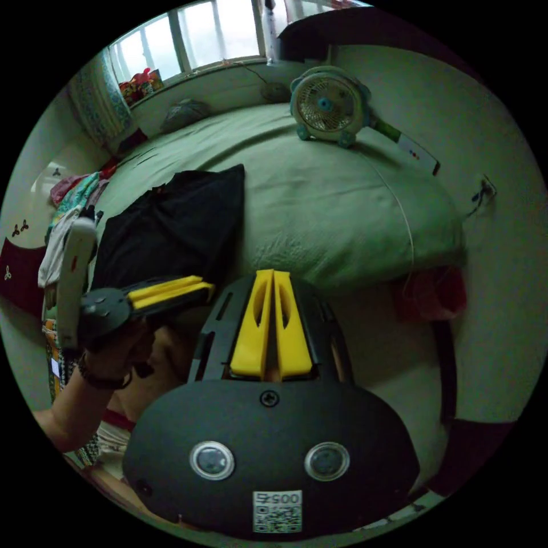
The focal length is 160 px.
- What's the 3D distance the point at x=234, y=205 to the point at x=394, y=302?
- The direct distance between the point at x=234, y=205 and the point at x=394, y=302 works out to 93.5 centimetres.
- What is the distance between the point at x=373, y=352 and the point at x=338, y=244, measured point to point?
- The point at x=373, y=352 and the point at x=338, y=244 sit about 70.5 centimetres from each other.
- Work out how far the point at x=338, y=244 is from the camera's viewpoint.
- The camera is separated from the point at x=338, y=244 by 31.9 centimetres.
- ok so the point at x=362, y=265 and the point at x=373, y=352, which one is further away from the camera in this shot
- Looking at the point at x=362, y=265 and the point at x=373, y=352, the one further back is the point at x=373, y=352.
- the depth at the point at x=234, y=205?
- Measured from the camera, the point at x=234, y=205 is 34.5 centimetres away.
